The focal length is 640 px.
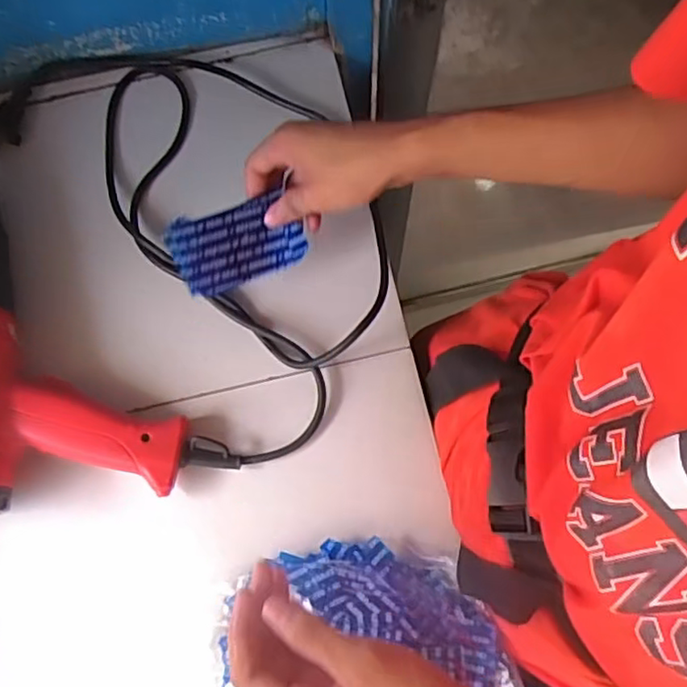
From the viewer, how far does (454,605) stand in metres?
0.45

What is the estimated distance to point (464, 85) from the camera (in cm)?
160.0

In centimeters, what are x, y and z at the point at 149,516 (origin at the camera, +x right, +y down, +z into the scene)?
(-17.2, 15.3, 56.7)

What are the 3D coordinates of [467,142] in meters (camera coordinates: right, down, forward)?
(0.077, -0.126, 0.399)

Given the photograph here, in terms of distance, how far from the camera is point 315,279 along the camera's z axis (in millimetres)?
544

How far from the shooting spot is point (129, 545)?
55.8cm

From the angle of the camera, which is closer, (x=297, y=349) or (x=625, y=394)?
(x=625, y=394)

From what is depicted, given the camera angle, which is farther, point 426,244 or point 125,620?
point 426,244

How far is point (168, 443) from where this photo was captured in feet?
1.55

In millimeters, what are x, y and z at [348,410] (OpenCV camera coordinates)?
(4, 53, 503)

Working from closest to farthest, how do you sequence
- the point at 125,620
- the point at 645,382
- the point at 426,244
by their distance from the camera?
the point at 645,382, the point at 125,620, the point at 426,244

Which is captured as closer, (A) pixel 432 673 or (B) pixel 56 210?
(A) pixel 432 673

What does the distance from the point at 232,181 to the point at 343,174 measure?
0.596ft

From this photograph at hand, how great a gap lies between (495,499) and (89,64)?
516 mm

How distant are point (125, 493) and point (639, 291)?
45.7 centimetres

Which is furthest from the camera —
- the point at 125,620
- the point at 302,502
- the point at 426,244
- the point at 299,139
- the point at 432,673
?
the point at 426,244

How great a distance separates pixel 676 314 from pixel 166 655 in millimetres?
507

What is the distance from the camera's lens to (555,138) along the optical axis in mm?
391

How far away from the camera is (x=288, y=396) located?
0.50m

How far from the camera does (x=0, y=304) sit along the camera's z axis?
1.623 feet

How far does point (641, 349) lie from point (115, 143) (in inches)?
19.09

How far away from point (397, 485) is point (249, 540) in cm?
11.9

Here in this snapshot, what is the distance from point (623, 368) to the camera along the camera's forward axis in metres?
0.28
